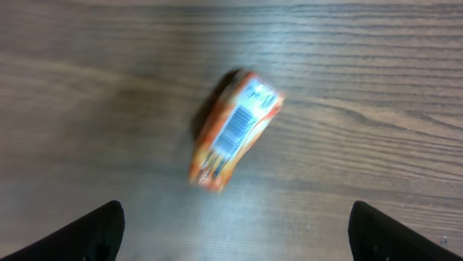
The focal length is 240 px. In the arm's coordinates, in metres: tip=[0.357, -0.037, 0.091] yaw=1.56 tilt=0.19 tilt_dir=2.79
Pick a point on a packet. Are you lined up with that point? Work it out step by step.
Packet: at (249, 102)
Where the gripper would land: (226, 168)
Offset right in the picture ≈ 0.013 m
Offset up in the picture ≈ 0.038 m
Picture right, in the arm's axes = (cos(yaw), sin(yaw)) = (cos(1.56), sin(1.56)) = (0.011, 1.000)
Picture up, in the arm's axes = (-sin(yaw), cos(yaw)) = (-1.000, 0.011)
Move = offset right × picture right + offset up × picture up = 0.013 × (0.011, 1.000) + 0.038 × (-1.000, 0.011) = (-0.038, 0.013) m
New position = tip + move = (0.357, -0.037) + (-0.038, 0.013) = (0.319, -0.024) m
Distance to move = √((-0.038)² + 0.013²) = 0.040 m
Lined up (within 0.02 m)? 0.040 ≥ 0.02, so no
